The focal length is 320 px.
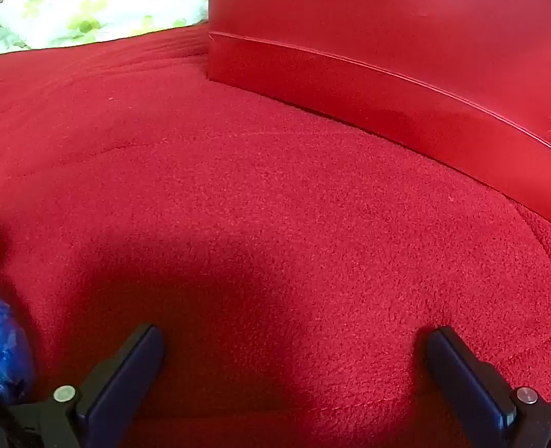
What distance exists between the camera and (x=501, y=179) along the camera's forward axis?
0.543 feet

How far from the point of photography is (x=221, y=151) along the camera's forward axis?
20.0cm

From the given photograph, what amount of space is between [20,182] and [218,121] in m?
0.17

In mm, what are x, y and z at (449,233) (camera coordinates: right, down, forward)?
(96, 5, 158)

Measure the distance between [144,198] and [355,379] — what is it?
14.5cm

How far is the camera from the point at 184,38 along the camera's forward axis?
0.42 meters

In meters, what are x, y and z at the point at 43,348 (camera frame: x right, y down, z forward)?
(-0.109, 0.056, 0.110)

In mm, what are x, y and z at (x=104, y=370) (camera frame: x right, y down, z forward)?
(-53, 44, 80)

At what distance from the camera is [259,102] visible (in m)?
0.24

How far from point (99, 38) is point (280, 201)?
2.173 ft

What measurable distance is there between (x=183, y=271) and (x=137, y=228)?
4.0cm

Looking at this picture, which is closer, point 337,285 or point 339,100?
point 337,285

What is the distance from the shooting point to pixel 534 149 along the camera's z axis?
5.41 inches

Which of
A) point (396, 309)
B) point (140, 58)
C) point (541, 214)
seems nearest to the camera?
point (396, 309)

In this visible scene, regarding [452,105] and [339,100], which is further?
[339,100]

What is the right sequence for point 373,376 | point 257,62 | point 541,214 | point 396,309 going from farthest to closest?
point 257,62 > point 541,214 > point 396,309 > point 373,376

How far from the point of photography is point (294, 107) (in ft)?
0.76

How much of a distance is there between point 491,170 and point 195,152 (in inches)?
7.56

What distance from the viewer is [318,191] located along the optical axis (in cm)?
17.6

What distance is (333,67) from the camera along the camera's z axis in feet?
0.62

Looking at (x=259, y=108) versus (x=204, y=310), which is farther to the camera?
(x=259, y=108)

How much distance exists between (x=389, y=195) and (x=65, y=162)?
0.23 meters

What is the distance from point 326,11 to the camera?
161mm
